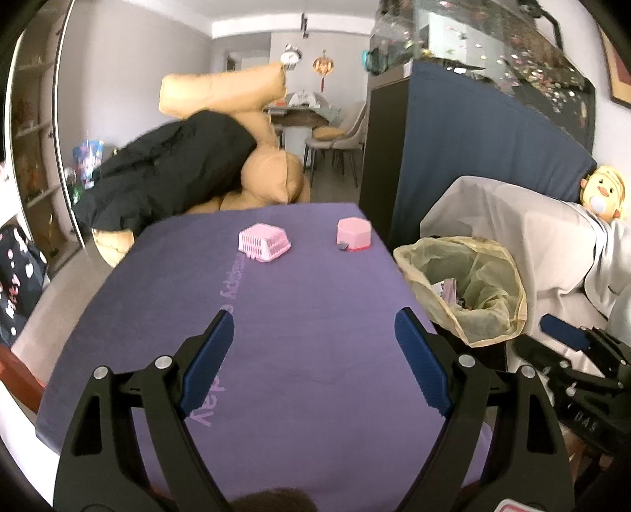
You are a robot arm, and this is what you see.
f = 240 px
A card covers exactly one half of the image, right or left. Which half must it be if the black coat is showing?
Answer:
right
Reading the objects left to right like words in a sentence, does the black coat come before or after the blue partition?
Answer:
before
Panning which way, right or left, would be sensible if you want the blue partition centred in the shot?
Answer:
right
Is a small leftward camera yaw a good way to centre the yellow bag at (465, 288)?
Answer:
no
